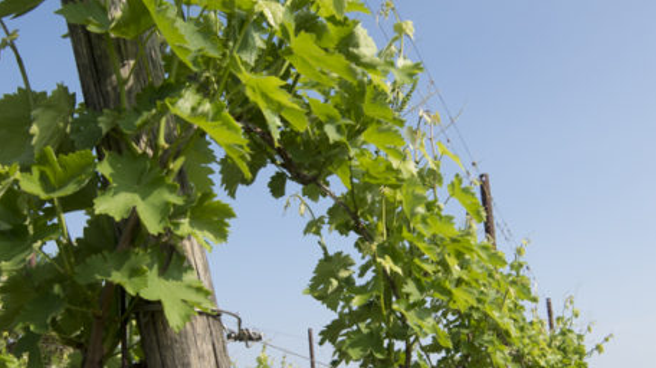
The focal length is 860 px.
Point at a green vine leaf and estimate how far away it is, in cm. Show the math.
Pixel: (137, 191)
Endpoints: (99, 163), (169, 216)
Apparent span = √((169 - 99)² + (216 - 163)²) = 88 px
Real span ≈ 7.7 cm
Depth = focal length × real span / apparent span = 860 × 7.7 / 88 = 75.2 cm
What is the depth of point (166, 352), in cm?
85.5
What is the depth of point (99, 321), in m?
0.836
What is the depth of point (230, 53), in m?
0.789
